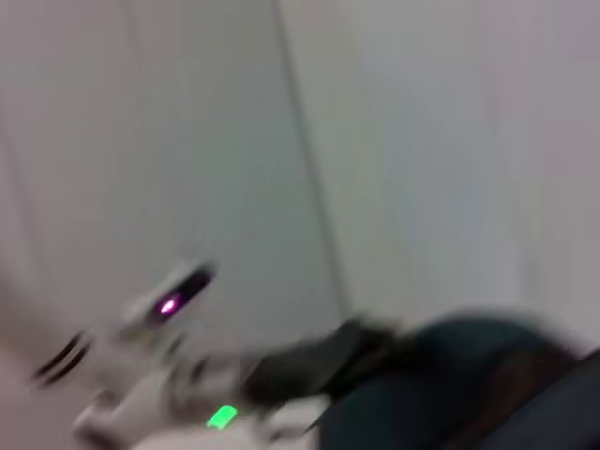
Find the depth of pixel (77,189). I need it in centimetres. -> 129.9 cm
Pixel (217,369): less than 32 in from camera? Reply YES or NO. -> YES
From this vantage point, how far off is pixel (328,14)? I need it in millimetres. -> 1114 mm
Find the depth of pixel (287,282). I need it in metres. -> 1.393 m
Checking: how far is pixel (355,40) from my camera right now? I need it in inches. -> 40.7 in
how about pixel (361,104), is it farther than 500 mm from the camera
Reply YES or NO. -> YES
